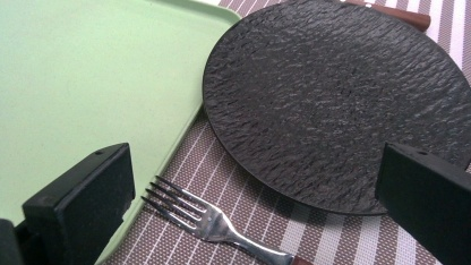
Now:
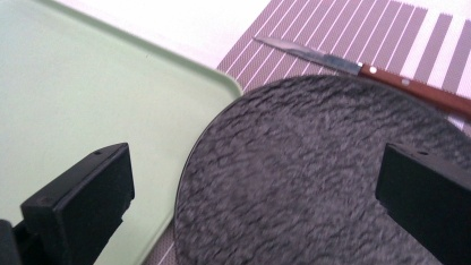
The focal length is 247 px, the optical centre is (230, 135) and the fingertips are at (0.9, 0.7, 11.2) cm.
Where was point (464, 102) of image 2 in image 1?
[418, 17]
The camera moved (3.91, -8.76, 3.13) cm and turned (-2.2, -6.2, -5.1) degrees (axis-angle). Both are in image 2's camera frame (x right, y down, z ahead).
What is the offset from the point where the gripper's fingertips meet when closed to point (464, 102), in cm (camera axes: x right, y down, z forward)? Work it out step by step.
Match in image 1: (418, 17)
Lens distortion: small
Corrected for the turn = (418, 17) rotated by (2.2, 6.2, 5.1) degrees = (480, 13)
Disparity in y = 13 − 102 = -89 px
Pixels from centre = 13 − 135 = -122 px
Depth = (focal length × move down − pixels from centre × move ahead) / disparity = (247 × (-8.76) − (-122) × 3.13) / (-89) = (-2163.72 − (-381.86)) / (-89) = -1781.86 / (-89) = 20.0 cm
Right of the camera ≈ 19.1 cm
Down from the camera ≈ -2.7 cm
Offset = (right, down, depth) − fingertips = (19.1, -2.7, 20.0) − (0.9, 0.7, 11.2) = (18.2, -3.4, 8.8) cm
Between the fingers? no
